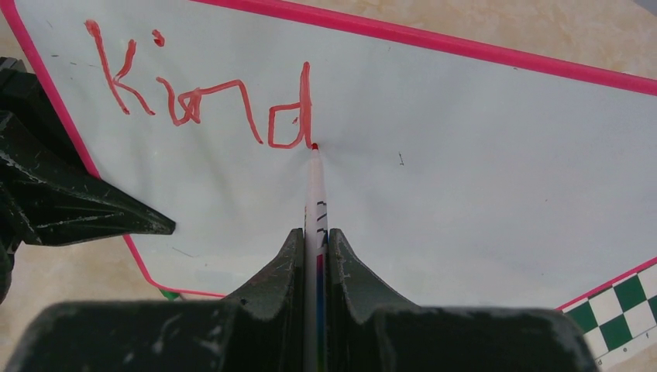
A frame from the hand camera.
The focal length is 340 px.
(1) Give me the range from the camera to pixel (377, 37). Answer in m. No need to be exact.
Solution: 0.14 m
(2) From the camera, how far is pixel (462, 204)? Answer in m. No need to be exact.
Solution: 0.22 m
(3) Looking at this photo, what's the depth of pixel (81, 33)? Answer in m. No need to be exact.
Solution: 0.14 m
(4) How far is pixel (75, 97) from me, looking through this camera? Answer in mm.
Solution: 164 mm
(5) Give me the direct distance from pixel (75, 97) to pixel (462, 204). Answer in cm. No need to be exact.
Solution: 23 cm
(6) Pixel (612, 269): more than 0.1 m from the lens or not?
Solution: yes
